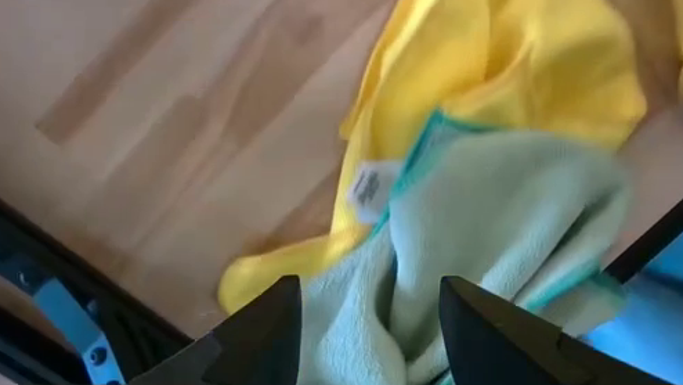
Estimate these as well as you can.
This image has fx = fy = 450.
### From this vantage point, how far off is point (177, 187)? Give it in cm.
It's about 25.9 centimetres away.

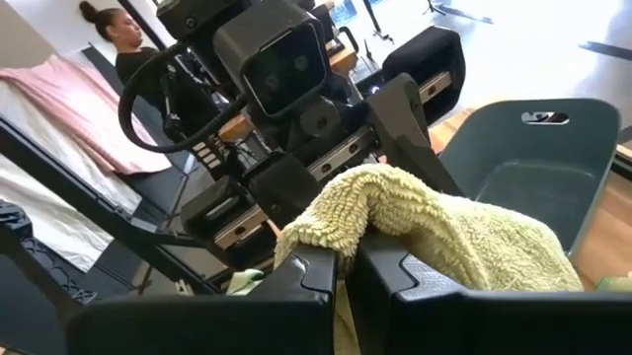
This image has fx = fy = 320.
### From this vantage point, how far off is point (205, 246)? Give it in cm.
It's about 17.7 centimetres away.

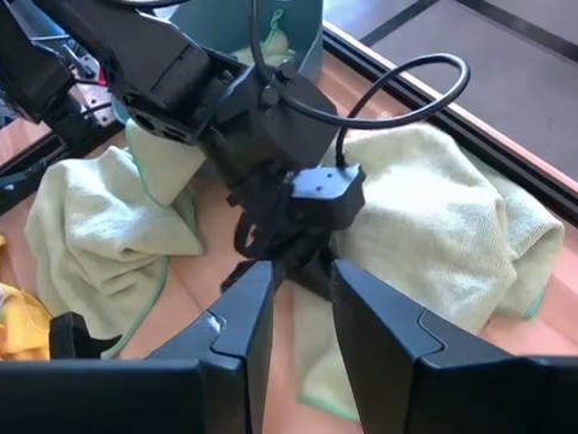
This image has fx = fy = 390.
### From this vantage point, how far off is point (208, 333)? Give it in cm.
It's about 6.4 centimetres away.

